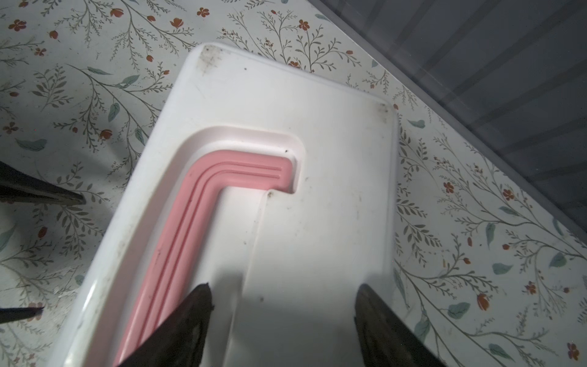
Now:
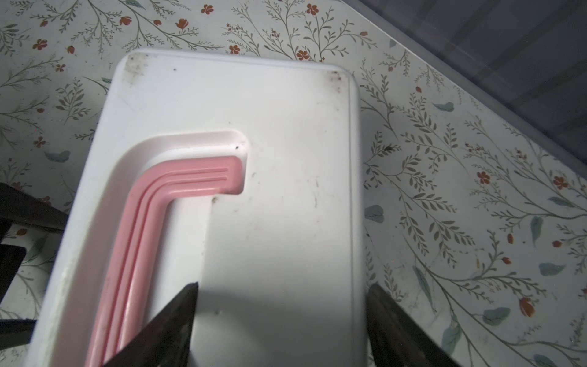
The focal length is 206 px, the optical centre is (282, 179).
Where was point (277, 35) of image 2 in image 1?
[270, 44]
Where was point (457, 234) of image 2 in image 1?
[427, 237]
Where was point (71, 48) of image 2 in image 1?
[53, 33]
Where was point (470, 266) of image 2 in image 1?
[437, 265]
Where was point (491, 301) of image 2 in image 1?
[455, 297]
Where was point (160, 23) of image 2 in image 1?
[153, 19]
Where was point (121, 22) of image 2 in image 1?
[112, 13]
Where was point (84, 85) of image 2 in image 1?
[67, 72]
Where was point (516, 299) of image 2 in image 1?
[474, 295]
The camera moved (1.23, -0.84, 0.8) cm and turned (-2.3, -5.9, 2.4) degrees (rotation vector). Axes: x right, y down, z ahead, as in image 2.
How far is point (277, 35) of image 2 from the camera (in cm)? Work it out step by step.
Match in image 1: (270, 44)
Lens distortion: small, but non-square pixels can throw off triangulation
Depth by eye: about 27.8 cm
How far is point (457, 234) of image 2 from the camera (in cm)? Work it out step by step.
Match in image 1: (427, 237)
Lens distortion: small
Without the rotation = (427, 237) rotated by (2.3, 5.9, -2.4) degrees = (462, 226)
Parallax in y = 226 - 234 = -8 px, too small to triangulate
Depth by eye: about 22.2 cm
